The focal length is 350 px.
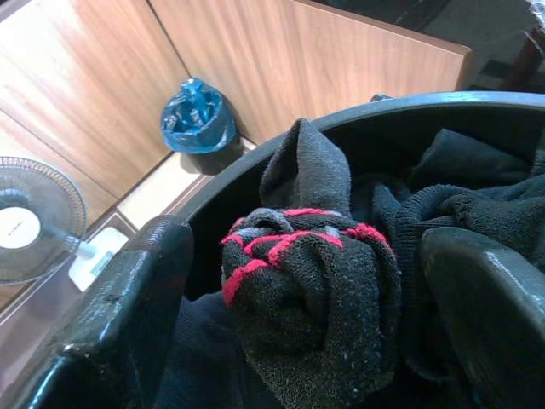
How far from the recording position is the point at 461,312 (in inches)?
3.18

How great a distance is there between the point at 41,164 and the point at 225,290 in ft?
3.165

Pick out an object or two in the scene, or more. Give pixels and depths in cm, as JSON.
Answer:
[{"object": "white fan", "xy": [25, 225], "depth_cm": 82.2}, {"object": "blue-bagged bin", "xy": [197, 115], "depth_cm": 116.5}]

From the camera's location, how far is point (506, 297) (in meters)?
0.066

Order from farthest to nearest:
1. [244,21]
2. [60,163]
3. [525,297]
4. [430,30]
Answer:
[60,163], [244,21], [430,30], [525,297]

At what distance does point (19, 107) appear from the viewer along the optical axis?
0.899 metres

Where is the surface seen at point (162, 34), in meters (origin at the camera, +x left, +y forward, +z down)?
(0.348, 1.056, -0.518)

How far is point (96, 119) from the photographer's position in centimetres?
105.0

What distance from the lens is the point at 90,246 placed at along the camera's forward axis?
3.596 feet

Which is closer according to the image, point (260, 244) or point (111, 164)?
point (260, 244)

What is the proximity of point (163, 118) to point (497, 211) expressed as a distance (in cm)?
114.6

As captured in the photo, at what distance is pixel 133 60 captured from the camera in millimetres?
1034

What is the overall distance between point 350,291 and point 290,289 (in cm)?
1.5

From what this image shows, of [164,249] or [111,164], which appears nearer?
[164,249]

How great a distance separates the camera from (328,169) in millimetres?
132

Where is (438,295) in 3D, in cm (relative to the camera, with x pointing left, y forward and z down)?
(-4.1, 8.7, 2.3)

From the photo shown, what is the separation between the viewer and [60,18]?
86.8cm

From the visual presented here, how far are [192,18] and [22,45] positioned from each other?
420 mm
